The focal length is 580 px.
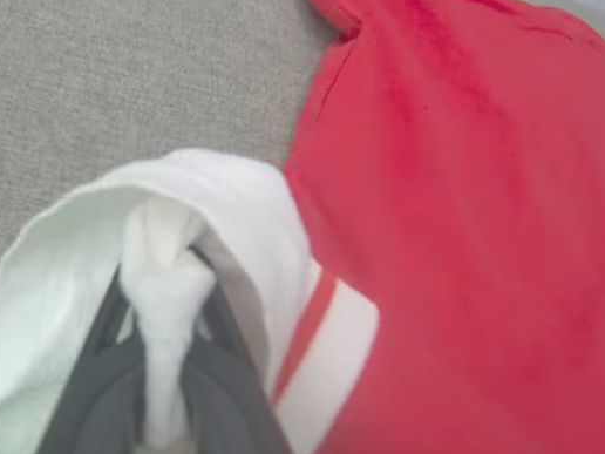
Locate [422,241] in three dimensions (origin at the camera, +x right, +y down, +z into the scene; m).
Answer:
(0.039, 0.005, 0.204)

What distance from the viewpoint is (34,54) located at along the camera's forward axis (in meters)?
0.175

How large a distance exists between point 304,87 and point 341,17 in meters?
0.046

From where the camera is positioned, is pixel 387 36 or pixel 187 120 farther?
pixel 387 36

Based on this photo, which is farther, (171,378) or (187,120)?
(187,120)

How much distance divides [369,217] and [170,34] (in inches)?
3.91

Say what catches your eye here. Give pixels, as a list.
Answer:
- bunched white sleeve (72,269)

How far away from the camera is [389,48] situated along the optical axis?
0.245 m

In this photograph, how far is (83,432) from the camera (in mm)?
63

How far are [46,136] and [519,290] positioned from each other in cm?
16.7

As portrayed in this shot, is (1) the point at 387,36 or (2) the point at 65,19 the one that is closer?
(2) the point at 65,19

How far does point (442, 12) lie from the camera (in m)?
0.271

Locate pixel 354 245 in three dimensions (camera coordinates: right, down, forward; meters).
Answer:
(0.015, 0.006, 0.183)

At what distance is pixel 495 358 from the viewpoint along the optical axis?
0.636 feet

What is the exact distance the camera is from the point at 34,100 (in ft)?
0.542

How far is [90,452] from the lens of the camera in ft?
0.201

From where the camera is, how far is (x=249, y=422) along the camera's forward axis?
0.227 feet
